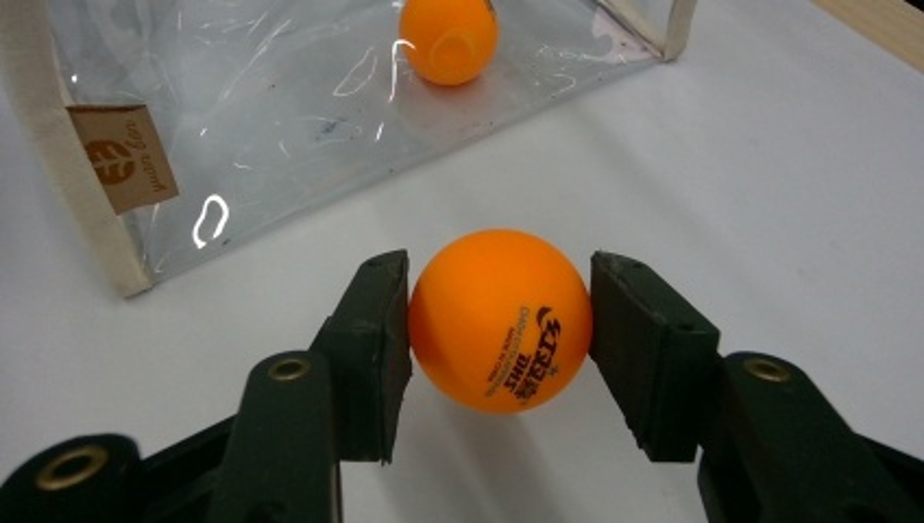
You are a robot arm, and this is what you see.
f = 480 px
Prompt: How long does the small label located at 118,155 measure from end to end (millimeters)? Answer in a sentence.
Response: The longest measurement of the small label located at 118,155 is around 31 mm.

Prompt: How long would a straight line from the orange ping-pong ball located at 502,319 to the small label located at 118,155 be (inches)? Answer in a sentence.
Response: The 3D distance between the orange ping-pong ball located at 502,319 and the small label located at 118,155 comes to 4.8 in.

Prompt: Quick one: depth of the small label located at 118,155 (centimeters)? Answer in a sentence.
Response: The distance from the camera to the small label located at 118,155 is 13.0 cm.

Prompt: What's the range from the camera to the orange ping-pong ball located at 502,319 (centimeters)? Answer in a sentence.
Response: The distance between the lens and the orange ping-pong ball located at 502,319 is 7.4 cm.

